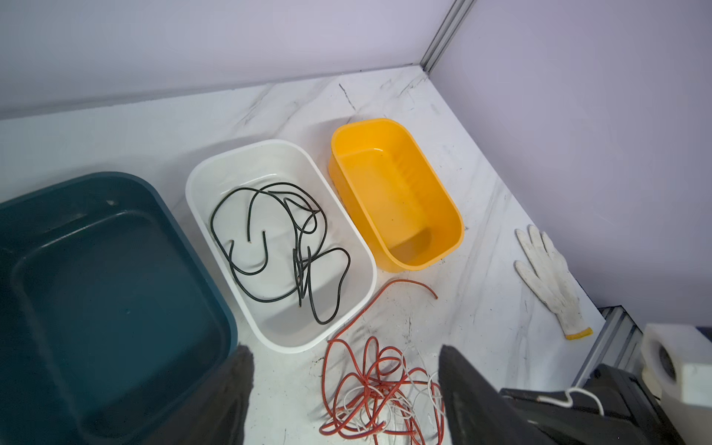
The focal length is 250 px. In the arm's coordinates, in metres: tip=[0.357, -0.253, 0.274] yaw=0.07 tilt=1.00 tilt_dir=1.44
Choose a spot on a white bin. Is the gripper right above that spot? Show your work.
White bin: pixel (285, 326)
Going straight down, the gripper lands at: (284, 366)
Offset right in the image: about -0.003 m
Offset up in the image: about 0.041 m
Image right, in the arm's axes = (cos(yaw), sin(yaw)) = (cos(0.07), sin(0.07)) = (0.998, 0.070)
Image up, in the arm's axes = (-sin(yaw), cos(yaw)) = (-0.070, 0.998)
Move = offset right * image right + offset up * image up = -0.003 * (0.998, 0.070) + 0.041 * (-0.070, 0.998) = (-0.006, 0.041) m
Goal = tip + move = (0.357, -0.253) + (-0.006, 0.041) = (0.351, -0.212) m
Distance to move = sqrt((-0.006)^2 + 0.041^2) = 0.041 m
Lined up (within 0.02 m)? 0.041 >= 0.02, so no
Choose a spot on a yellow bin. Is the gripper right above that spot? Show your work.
Yellow bin: pixel (401, 209)
Going straight down, the gripper lands at: (284, 366)
Offset right in the image: about 0.181 m
Offset up in the image: about 0.234 m
Image right, in the arm's axes = (cos(yaw), sin(yaw)) = (cos(0.07), sin(0.07)) = (0.998, 0.070)
Image up, in the arm's axes = (-sin(yaw), cos(yaw)) = (-0.070, 0.998)
Move = offset right * image right + offset up * image up = 0.181 * (0.998, 0.070) + 0.234 * (-0.070, 0.998) = (0.164, 0.246) m
Goal = tip + move = (0.357, -0.253) + (0.164, 0.246) = (0.521, -0.007) m
Distance to move = sqrt(0.164^2 + 0.246^2) = 0.296 m
Lined up (within 0.02 m)? 0.296 >= 0.02, so no
